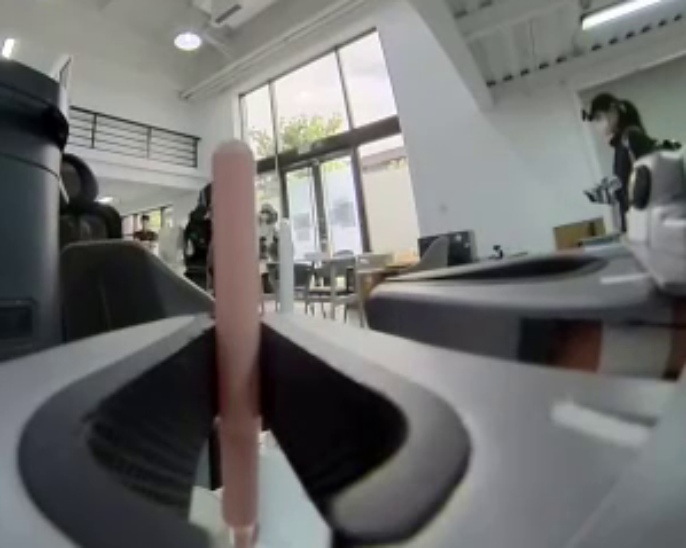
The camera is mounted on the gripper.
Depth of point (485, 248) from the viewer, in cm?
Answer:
481.4 cm
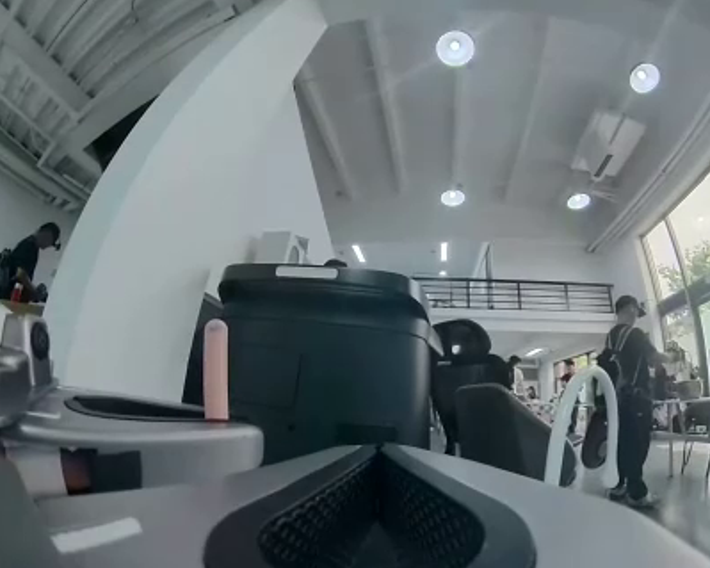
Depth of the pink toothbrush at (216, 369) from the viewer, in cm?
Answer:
12.4 cm
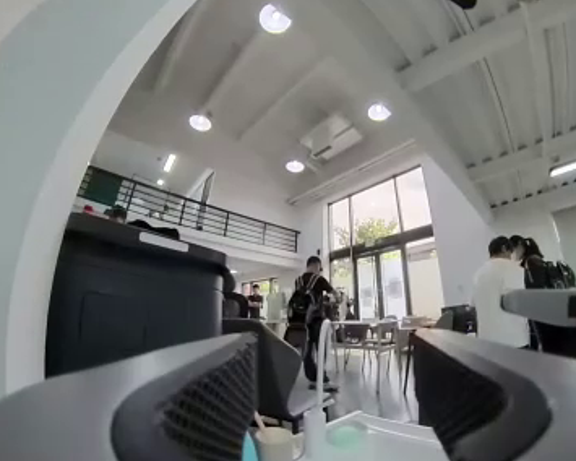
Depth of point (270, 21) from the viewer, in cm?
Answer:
313.3 cm
